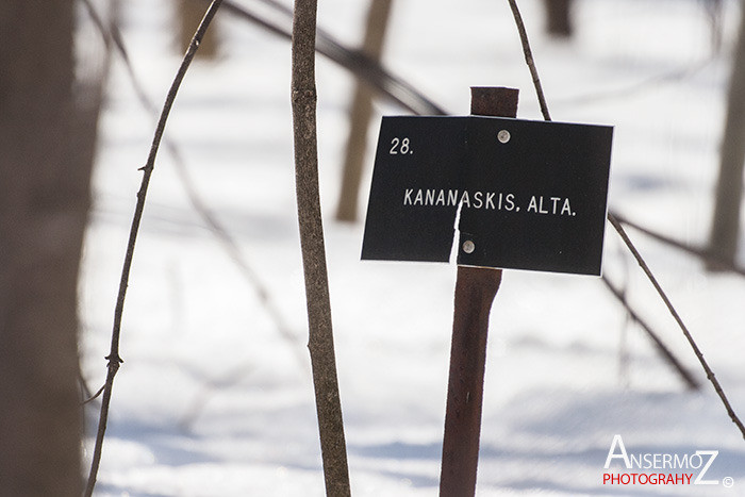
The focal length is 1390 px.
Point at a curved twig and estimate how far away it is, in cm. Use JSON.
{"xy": [678, 321], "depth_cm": 75.8}
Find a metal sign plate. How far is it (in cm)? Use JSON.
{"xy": [490, 193], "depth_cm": 79.5}
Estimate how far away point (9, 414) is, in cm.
83.2
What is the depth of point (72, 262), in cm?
83.8
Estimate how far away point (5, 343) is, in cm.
82.0
